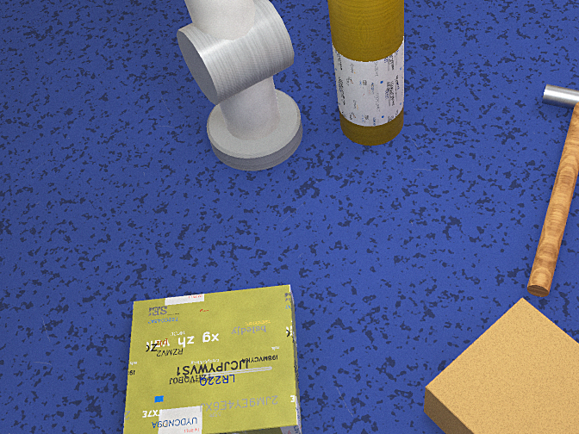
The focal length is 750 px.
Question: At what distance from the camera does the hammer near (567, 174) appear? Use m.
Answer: 0.91

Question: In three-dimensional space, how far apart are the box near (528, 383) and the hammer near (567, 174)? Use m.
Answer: 0.31

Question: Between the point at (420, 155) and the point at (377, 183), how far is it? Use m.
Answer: 0.07

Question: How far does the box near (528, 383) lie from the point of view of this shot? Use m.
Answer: 0.72

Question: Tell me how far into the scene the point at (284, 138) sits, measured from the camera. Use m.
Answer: 0.99

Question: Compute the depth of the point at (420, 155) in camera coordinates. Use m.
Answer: 0.99

